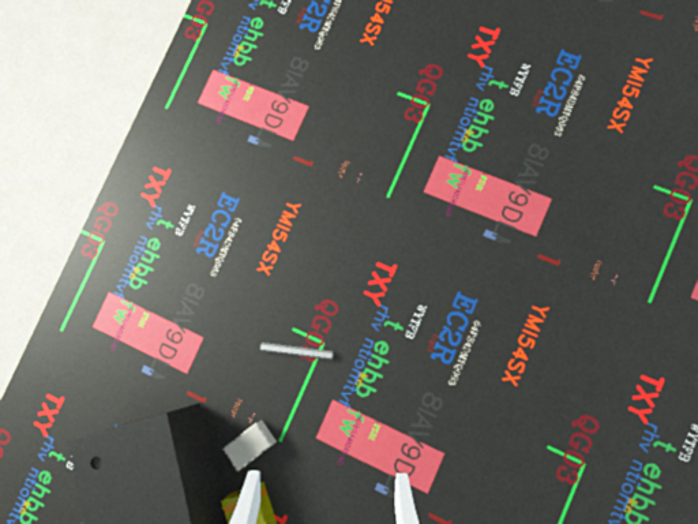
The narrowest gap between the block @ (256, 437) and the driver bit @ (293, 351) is 5.9 centimeters.
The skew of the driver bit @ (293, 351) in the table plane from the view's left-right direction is 7°.
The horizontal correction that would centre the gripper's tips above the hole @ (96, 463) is 23.5 centimeters.
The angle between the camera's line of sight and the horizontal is 79°.
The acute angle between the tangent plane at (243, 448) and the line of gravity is 90°.
